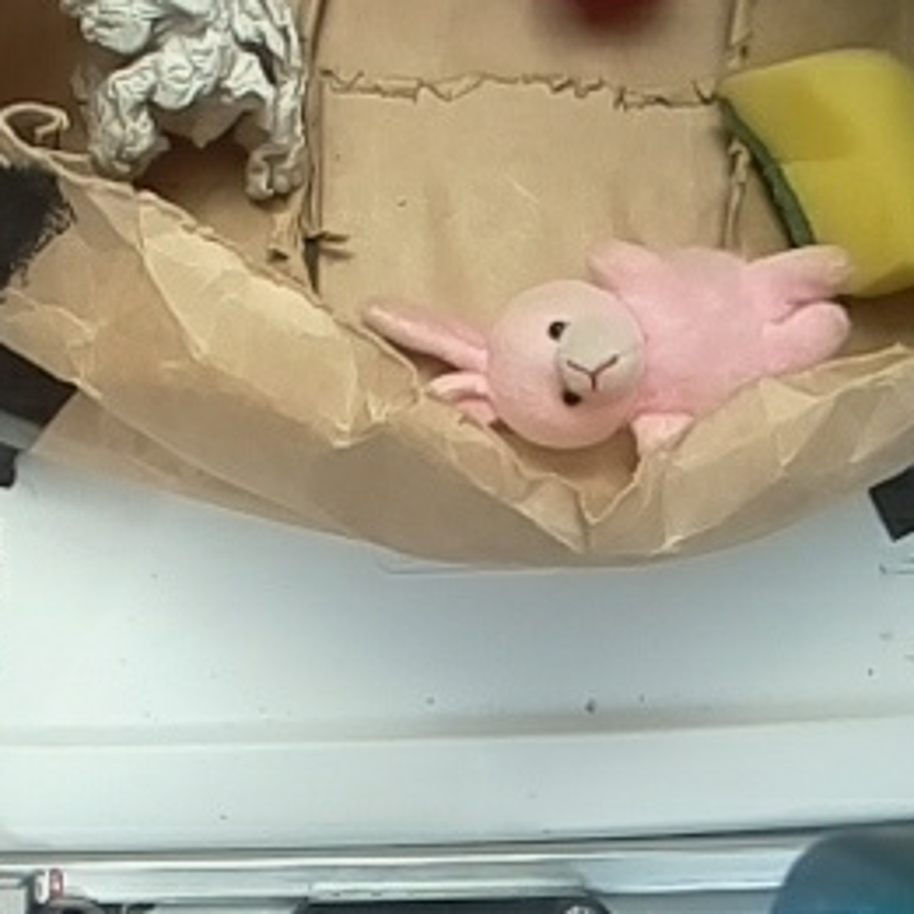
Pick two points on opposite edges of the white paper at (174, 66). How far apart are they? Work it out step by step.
Physical span ≈ 5.1 cm
Edge pixels: (82, 66), (306, 66)
Span in pixels = 306 - 82 = 224 px
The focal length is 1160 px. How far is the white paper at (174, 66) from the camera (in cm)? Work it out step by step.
Distance from the camera = focal length × physical span / span in pixels = 1160 × 5.1 / 224 = 26.4 cm
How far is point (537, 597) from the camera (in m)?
0.28
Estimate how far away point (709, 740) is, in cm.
27.7
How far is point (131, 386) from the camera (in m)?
0.18
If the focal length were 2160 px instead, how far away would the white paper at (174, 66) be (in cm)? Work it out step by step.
Distance from the camera = focal length × physical span / span in pixels = 2160 × 5.1 / 224 = 49.2 cm
